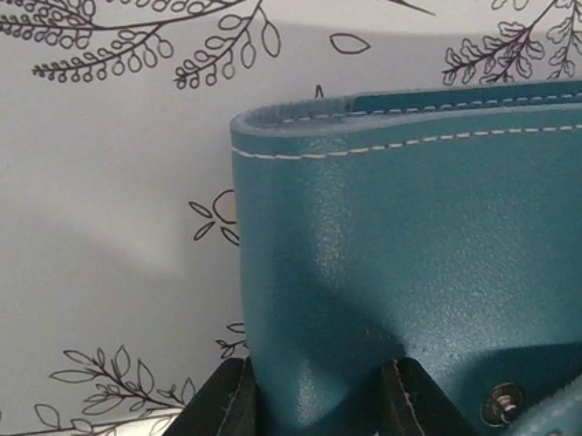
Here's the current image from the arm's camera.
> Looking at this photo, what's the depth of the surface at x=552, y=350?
around 10.2 cm
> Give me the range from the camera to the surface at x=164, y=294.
around 9.4 cm
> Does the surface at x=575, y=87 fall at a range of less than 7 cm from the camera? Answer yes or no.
no
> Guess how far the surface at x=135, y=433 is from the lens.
around 10.2 cm
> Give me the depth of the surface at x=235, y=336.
around 10.1 cm
